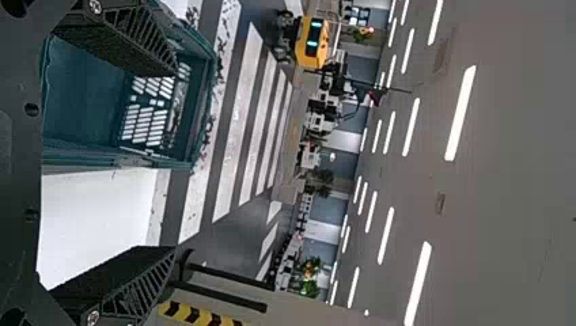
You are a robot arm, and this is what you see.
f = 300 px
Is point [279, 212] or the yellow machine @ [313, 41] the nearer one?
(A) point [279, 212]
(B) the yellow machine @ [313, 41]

(B)

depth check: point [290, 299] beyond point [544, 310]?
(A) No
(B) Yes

(B)

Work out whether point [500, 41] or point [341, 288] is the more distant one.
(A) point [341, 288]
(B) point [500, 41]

(A)

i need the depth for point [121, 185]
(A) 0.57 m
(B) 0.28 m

(A)

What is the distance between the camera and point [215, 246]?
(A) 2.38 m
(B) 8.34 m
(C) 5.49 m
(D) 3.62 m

(D)

